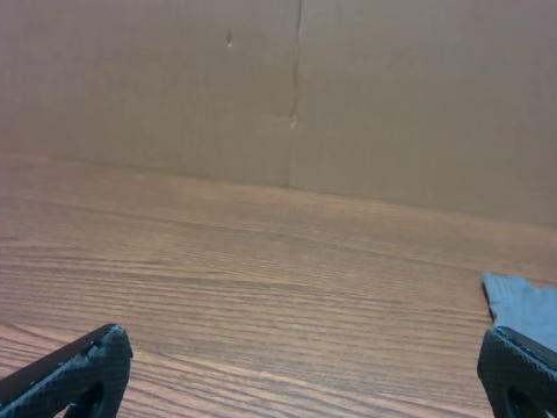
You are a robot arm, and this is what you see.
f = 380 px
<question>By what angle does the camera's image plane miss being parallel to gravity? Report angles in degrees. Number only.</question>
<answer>27</answer>
